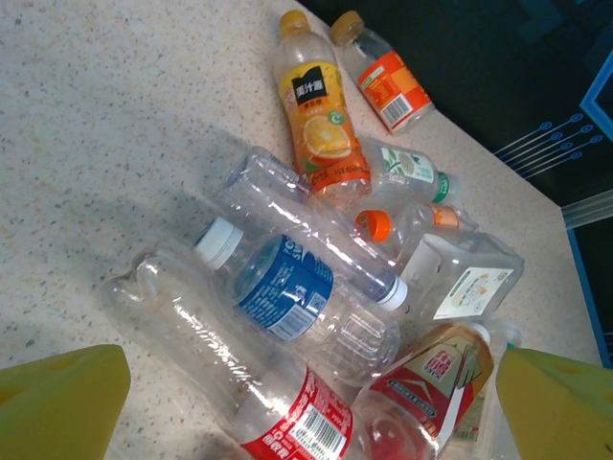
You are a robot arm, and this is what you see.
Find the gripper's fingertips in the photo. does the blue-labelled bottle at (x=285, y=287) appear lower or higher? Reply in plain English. In the photo, the blue-labelled bottle at (x=285, y=287) appears higher than the gripper's fingertips.
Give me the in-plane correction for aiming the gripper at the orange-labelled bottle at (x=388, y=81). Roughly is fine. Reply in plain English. 9 cm right and 3 cm up to line up with the orange-labelled bottle at (x=388, y=81).
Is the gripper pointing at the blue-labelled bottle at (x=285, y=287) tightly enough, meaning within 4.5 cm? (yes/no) No
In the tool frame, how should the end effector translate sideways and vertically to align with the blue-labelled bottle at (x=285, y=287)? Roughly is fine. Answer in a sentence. To center the blue-labelled bottle at (x=285, y=287) on the tool axis, the gripper moves 2 cm left and 7 cm down.
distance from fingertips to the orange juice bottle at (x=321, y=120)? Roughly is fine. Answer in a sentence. It measures 27 cm.
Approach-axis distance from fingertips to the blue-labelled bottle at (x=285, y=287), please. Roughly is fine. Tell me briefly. Estimated 12 cm.
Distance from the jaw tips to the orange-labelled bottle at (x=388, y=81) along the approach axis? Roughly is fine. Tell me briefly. Estimated 40 cm.
